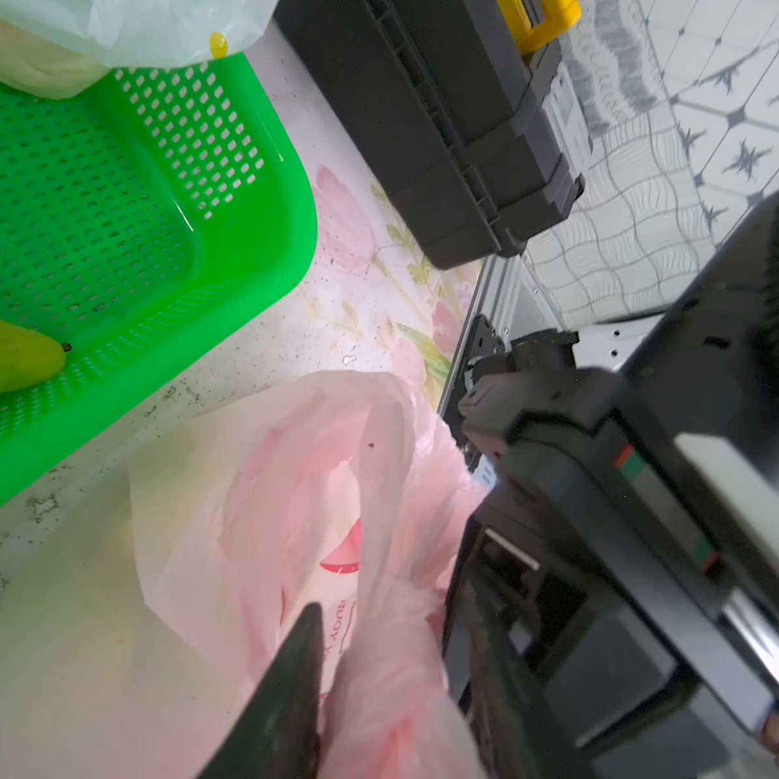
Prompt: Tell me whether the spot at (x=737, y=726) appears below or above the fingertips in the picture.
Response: Below

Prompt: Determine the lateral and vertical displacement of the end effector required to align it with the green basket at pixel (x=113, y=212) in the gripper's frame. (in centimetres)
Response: Left by 18.5 centimetres and up by 4.9 centimetres

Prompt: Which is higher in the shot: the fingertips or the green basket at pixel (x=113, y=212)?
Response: The green basket at pixel (x=113, y=212)

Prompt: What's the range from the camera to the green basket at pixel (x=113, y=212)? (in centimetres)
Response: About 28.7 centimetres

